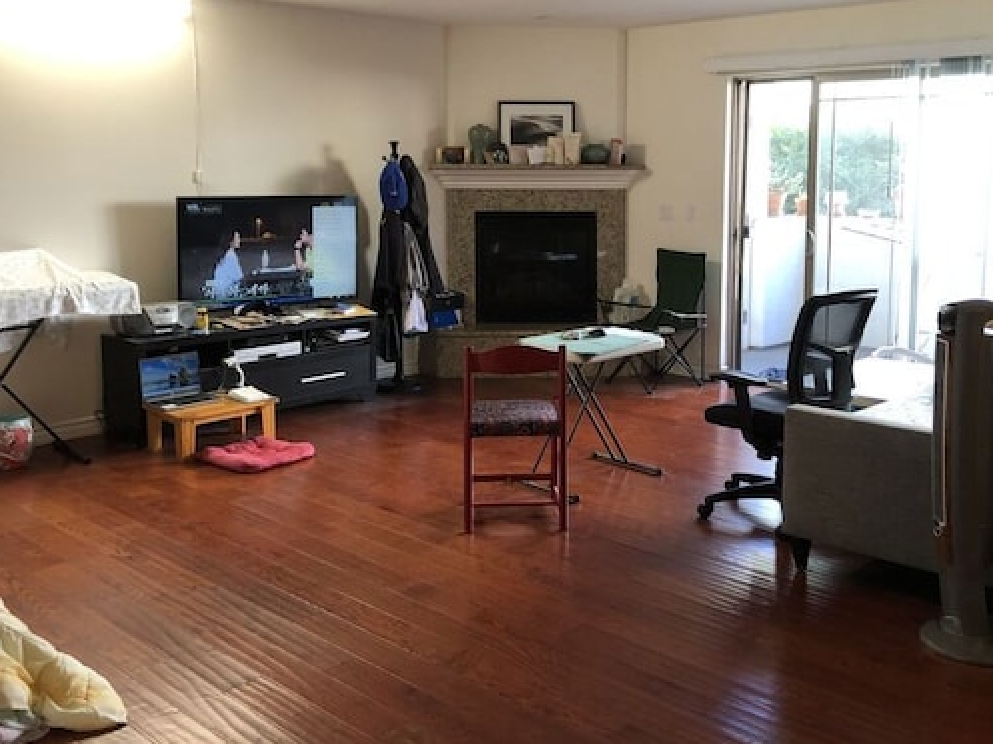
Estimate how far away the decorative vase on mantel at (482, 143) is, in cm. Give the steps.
Opposite edges: (482, 123), (482, 164)
True size ≈ 29.0 cm
Size in the image = 164 − 123 = 41 px
Focal length ≈ 1020 px
Distance from the camera = focal length × true size / size in the image = 1020 × 29.0 / 41 = 721.5 cm
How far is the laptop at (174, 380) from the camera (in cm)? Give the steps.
Opposite edges: (139, 377), (201, 377)
True size ≈ 33.4 cm
Size in the image = 201 − 139 = 62 px
Distance from the camera = focal length × true size / size in the image = 1020 × 33.4 / 62 = 549.5 cm
